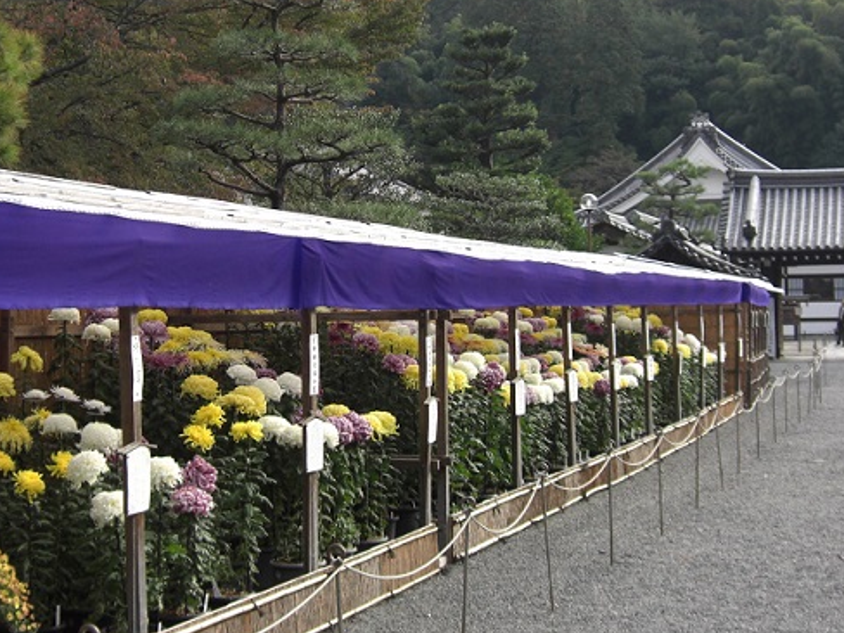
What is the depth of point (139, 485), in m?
5.414
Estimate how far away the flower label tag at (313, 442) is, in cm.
688.3
